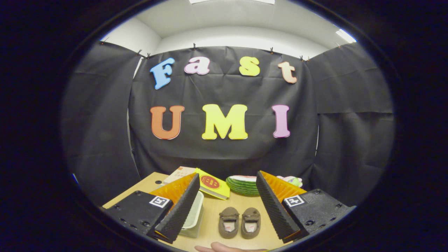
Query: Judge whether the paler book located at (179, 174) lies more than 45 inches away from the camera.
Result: No.
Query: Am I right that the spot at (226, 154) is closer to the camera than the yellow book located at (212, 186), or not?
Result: No.
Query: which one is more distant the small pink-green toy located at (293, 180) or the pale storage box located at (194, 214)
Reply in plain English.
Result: the small pink-green toy
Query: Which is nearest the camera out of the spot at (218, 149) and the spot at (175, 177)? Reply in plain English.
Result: It's the spot at (175, 177).
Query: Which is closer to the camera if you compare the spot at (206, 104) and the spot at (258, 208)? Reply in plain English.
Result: The closer one is the spot at (258, 208).
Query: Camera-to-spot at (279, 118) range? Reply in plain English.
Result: I'd say 35.3 inches.
